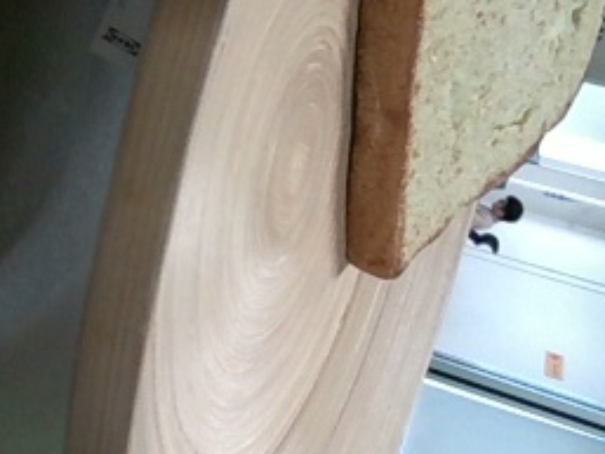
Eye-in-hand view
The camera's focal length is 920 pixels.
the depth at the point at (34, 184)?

Depth: 0.209m.

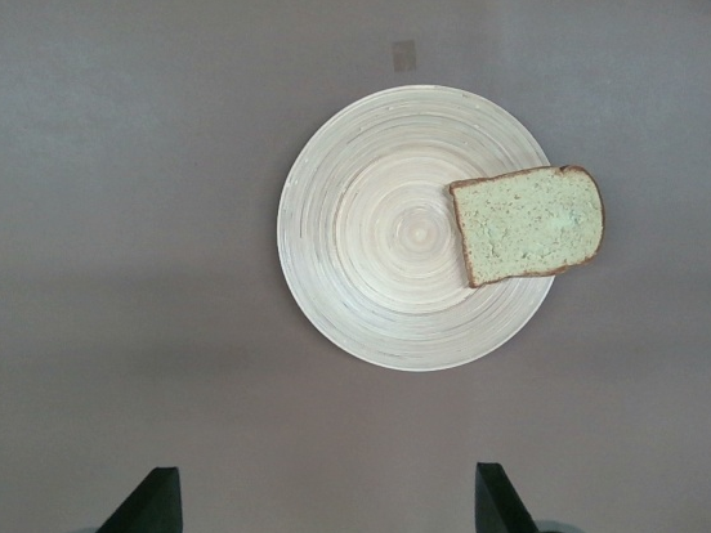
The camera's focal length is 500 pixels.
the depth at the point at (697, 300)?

Depth: 0.567m.

